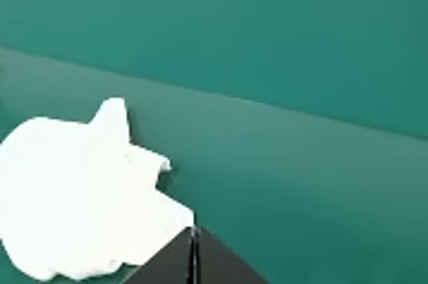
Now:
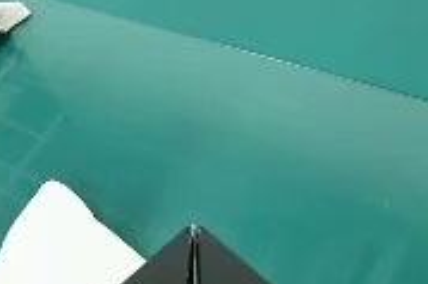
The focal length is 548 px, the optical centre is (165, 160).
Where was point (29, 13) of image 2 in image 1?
out of view
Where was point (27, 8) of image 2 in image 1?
out of view
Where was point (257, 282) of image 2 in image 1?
on the gripper
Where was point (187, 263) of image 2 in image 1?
on the gripper
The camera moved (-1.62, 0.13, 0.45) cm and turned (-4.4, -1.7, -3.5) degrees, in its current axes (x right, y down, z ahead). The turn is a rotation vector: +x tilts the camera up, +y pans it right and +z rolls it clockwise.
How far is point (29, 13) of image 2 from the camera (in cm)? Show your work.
In image 1: out of view, so can't triangulate
Depth ≈ 87.8 cm
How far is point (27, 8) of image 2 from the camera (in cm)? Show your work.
In image 1: out of view, so can't triangulate
Depth ≈ 88.8 cm
